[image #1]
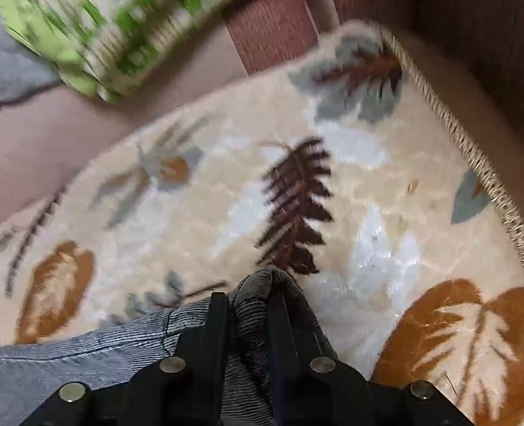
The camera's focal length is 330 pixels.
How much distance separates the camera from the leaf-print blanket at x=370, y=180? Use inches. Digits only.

9.1

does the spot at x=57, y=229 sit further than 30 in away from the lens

no

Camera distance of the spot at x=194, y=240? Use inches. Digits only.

10.2

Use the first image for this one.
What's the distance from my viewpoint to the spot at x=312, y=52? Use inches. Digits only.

13.7

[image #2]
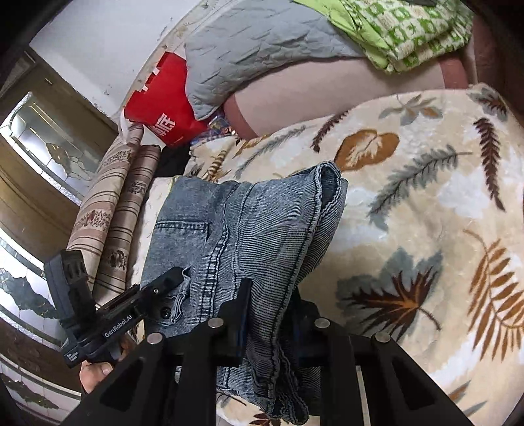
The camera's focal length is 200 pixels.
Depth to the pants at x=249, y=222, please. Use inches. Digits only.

6.1

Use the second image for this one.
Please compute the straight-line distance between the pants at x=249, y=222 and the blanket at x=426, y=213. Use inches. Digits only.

8.9

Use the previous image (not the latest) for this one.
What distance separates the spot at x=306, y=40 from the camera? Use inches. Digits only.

14.6

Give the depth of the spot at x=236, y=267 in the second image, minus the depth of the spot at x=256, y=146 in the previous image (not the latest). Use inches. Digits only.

-6.0

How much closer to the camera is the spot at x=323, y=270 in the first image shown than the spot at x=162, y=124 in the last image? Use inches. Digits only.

15.2

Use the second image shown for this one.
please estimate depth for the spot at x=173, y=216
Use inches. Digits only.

8.2

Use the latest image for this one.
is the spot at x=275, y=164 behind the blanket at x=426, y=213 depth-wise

yes

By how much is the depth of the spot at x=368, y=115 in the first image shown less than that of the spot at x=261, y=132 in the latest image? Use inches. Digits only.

13.1

